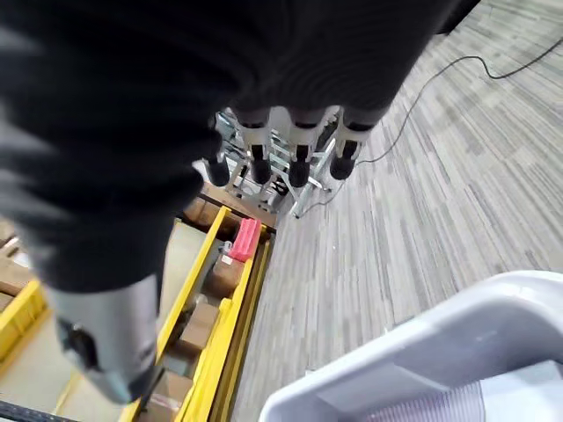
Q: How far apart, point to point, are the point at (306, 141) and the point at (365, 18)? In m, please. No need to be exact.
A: 0.09 meters.
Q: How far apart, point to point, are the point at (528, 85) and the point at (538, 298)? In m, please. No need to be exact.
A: 0.98 meters.
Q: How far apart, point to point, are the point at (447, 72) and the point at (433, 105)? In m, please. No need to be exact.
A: 0.15 meters.
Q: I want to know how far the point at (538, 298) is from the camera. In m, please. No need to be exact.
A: 0.17 meters.
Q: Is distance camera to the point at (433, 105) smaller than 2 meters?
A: Yes.
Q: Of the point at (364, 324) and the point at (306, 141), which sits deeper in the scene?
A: The point at (364, 324).
